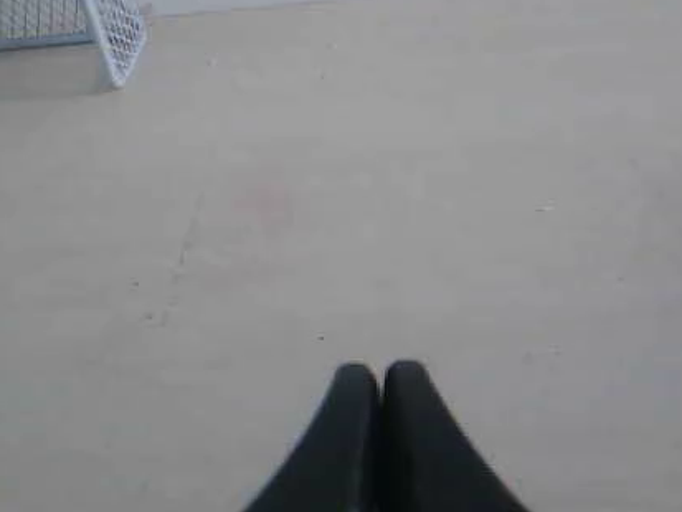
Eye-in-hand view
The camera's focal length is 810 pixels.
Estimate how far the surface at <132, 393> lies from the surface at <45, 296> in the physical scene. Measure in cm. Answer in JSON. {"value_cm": 9.1}
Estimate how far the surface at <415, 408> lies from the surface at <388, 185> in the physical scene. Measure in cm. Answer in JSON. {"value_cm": 35.6}
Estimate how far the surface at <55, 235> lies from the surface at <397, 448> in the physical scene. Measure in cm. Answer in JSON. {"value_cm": 40.1}
